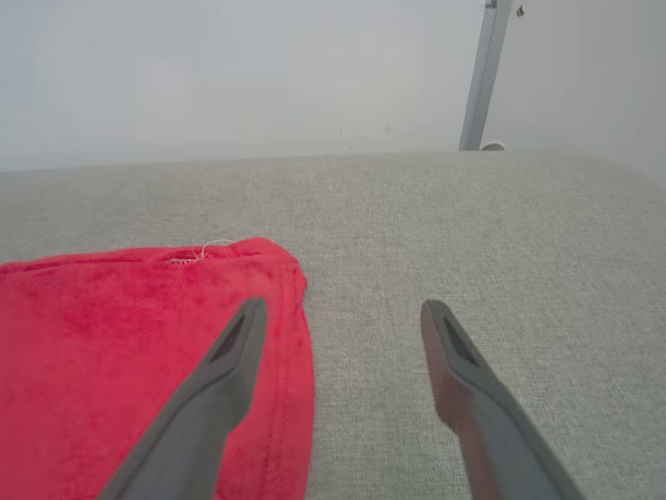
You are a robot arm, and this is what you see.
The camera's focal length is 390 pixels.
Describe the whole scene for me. A red cloth with a loose pale thread lies on the left of a flat, grey, textured surface. Two dark gripper fingers reach in from the bottom of the view. Behind the surface are plain pale panels and a narrow grey upright post.
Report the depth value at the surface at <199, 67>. 18.1 inches.
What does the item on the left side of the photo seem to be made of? It seems to be made of soft, fuzzy fabric.
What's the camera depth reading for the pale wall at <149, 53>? 17.6 inches.
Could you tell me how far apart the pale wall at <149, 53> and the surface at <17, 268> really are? 12.3 inches.
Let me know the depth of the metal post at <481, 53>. 19.1 inches.
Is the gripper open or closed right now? The gripper is open, with a clear gap between its two fingers.
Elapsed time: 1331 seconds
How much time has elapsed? 1331 seconds
